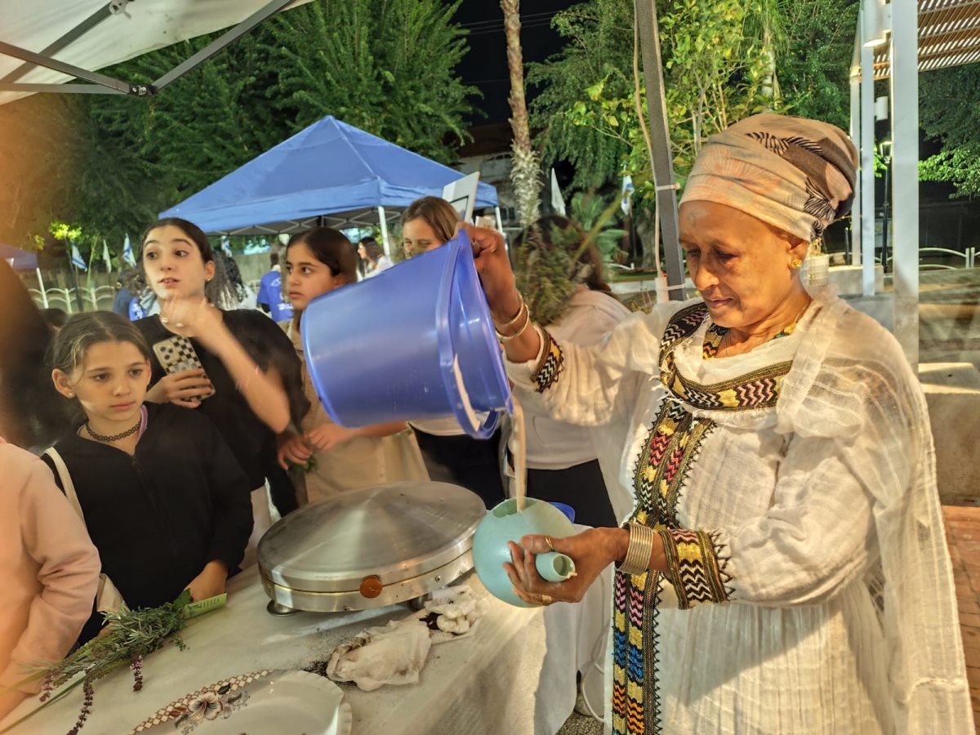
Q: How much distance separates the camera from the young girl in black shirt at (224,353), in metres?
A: 1.455
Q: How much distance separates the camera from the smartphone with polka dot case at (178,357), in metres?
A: 1.355
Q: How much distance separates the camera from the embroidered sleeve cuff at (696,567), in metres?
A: 0.838
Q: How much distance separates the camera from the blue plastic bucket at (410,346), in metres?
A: 0.828
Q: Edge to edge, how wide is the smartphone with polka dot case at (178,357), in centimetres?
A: 7.5
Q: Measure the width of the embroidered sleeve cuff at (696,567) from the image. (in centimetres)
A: 9.9
